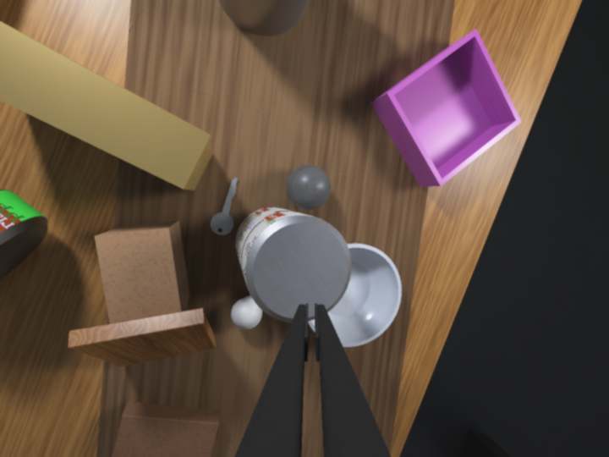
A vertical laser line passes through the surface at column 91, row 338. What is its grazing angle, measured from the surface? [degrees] 57°.
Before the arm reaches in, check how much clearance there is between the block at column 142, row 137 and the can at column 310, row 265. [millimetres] 50 millimeters.
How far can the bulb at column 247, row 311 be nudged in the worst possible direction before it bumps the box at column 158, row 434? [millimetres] 86 millimeters.
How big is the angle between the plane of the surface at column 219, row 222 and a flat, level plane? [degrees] 0°.
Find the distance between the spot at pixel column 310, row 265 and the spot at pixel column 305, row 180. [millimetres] 101 millimeters.
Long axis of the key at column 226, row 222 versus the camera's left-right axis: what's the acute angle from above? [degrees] 80°.
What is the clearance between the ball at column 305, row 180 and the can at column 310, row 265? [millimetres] 7 millimeters.
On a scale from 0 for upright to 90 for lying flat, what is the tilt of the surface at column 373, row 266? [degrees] 48°.
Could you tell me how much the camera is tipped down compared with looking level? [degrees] 75°.
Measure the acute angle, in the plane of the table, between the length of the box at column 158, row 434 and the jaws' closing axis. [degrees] 15°.
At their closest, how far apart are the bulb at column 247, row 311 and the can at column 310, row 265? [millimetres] 5 millimeters.
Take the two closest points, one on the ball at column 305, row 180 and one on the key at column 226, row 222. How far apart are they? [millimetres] 44 millimeters.
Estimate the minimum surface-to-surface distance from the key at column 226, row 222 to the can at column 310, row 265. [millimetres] 5 millimeters.
